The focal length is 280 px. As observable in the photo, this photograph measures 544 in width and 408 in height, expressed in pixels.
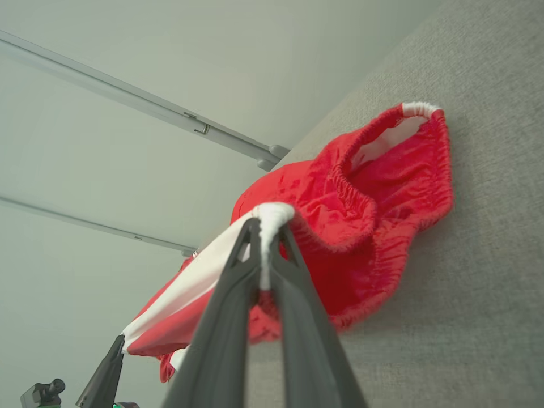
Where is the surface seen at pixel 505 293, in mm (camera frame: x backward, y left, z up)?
(-130, -105, -40)

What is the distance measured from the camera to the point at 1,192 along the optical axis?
3.510ft

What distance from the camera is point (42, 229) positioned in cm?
118.3

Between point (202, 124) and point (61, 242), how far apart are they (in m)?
0.99

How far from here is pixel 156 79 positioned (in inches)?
24.06

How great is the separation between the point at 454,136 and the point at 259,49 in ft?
1.54

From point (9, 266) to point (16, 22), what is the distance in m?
1.05

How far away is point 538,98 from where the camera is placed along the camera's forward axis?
14.3 centimetres

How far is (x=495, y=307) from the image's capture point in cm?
13.1

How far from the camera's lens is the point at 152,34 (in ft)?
1.70

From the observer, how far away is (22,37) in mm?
522

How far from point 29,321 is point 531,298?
1.54 m

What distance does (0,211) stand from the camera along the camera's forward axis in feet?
3.65

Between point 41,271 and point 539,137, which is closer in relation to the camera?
point 539,137

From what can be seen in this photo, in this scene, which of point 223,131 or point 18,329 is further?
point 18,329

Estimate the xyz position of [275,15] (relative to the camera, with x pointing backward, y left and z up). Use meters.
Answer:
(-0.486, -0.007, 0.329)

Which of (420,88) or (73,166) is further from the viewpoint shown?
(73,166)
